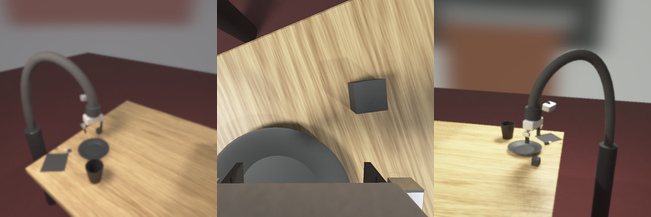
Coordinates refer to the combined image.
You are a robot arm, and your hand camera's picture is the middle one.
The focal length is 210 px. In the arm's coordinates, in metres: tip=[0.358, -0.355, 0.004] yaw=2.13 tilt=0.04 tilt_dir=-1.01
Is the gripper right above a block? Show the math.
Block: at (368, 95)
Going straight down, the gripper lands at: (305, 146)
Error right in the image ≈ 0.059 m
Error up in the image ≈ 0.055 m
Image right, in the arm's axes = (cos(yaw), sin(yaw)) = (cos(2.13), sin(2.13)) = (-0.531, 0.848)
Image up, in the arm's axes = (-sin(yaw), cos(yaw)) = (-0.848, -0.531)
Move = error right × image right + error up × image up = 0.059 × (-0.531, 0.848) + 0.055 × (-0.848, -0.531) = (-0.078, 0.021) m
Goal = tip + move = (0.358, -0.355) + (-0.078, 0.021) = (0.280, -0.334) m
Distance to move = √((-0.078)² + 0.021²) = 0.081 m
Lined up (within 0.02 m)? 0.081 ≥ 0.02, so no
